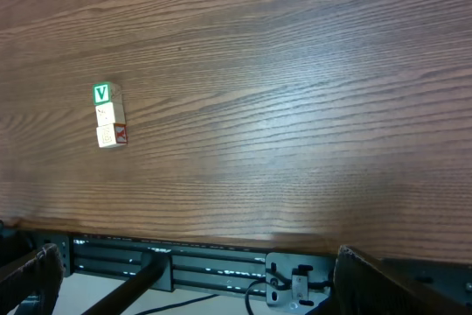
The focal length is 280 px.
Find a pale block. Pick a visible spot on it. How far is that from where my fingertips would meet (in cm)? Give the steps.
Where the fingertips would meet: at (196, 260), depth ≈ 9.5 cm
Pale block: at (110, 132), depth ≈ 40.7 cm
Forward = object depth − fingertip depth = 40.7 − 9.5 = 31.2 cm
Right of the fingertips ≈ -12.4 cm
Down from the fingertips ≈ -6.9 cm
Straight-line distance = √(forward² + right² + down²) = √(31.2² + (-12.4)² + (-6.9)²) = 34.3 cm
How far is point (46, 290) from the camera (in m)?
0.086
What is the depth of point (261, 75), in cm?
36.0
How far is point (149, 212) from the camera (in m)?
0.422
